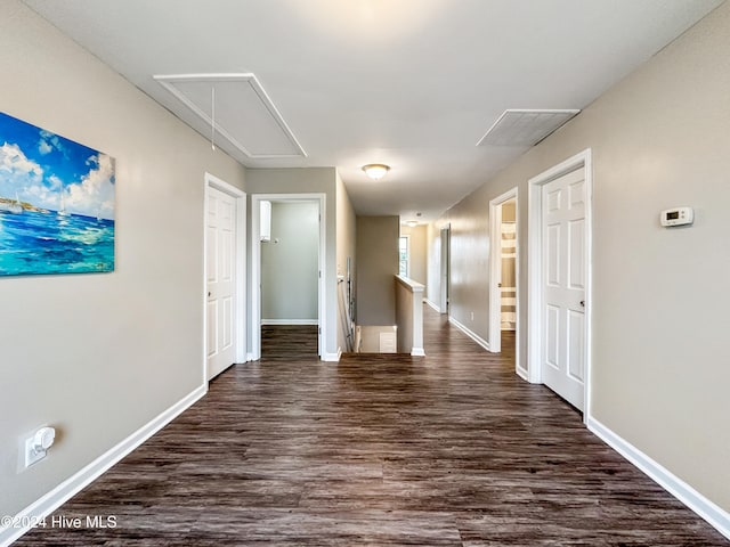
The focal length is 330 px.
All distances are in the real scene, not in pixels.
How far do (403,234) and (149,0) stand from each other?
9996 mm

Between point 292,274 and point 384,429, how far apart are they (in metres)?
4.95

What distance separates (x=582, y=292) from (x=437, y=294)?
270 inches

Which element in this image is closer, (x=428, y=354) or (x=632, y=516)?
(x=632, y=516)

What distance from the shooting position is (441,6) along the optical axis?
1.53 metres

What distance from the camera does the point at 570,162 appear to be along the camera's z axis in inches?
107

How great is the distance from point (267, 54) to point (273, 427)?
8.19 feet

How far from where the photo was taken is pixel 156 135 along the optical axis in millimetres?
2477

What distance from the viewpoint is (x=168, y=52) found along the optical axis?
6.22 ft

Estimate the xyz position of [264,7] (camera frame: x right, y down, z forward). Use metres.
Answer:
(-0.47, -1.24, 1.55)

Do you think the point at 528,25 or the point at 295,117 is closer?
the point at 528,25

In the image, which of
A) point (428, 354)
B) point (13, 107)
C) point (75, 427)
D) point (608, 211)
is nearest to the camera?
point (13, 107)

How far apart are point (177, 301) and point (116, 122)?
1.35m

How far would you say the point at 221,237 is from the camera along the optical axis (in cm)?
370

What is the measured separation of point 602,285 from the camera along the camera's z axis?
238 cm

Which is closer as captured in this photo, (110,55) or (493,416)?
(110,55)

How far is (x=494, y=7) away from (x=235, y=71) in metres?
1.50

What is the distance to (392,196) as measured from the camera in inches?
239

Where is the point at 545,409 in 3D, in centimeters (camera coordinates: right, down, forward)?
(155, 117, 285)

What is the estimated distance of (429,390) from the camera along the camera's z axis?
3.28 meters

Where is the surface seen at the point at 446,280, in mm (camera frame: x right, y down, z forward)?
(2080, 189, 8500)

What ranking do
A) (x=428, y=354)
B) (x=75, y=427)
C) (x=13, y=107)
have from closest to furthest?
1. (x=13, y=107)
2. (x=75, y=427)
3. (x=428, y=354)

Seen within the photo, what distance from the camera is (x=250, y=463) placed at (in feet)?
6.82
